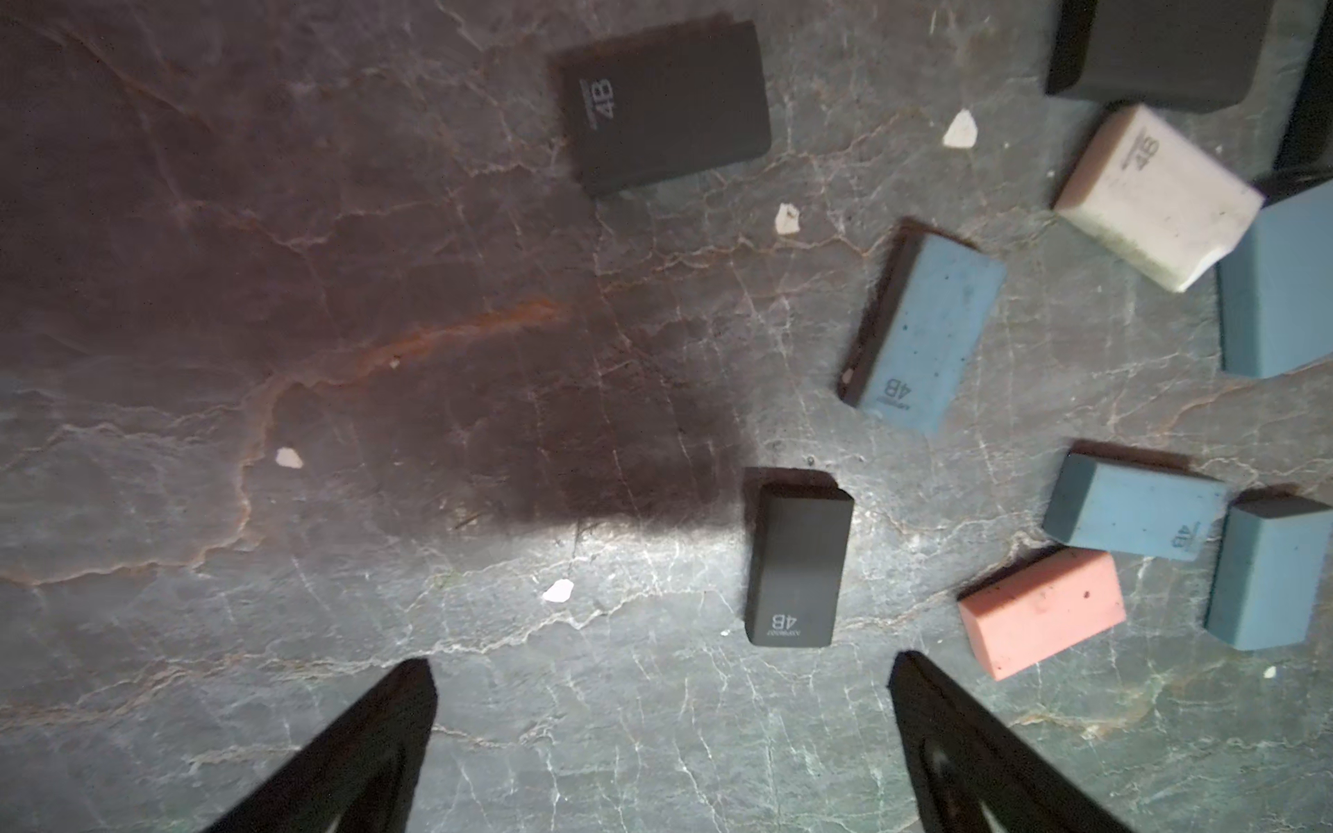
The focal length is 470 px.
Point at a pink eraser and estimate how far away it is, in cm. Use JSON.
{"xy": [1057, 602], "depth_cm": 14.2}
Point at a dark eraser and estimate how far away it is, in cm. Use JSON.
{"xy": [802, 525], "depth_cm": 12.9}
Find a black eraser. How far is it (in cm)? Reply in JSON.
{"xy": [1163, 53], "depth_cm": 10.9}
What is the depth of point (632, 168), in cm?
10.6
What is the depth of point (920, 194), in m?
0.12
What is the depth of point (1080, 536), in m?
0.14
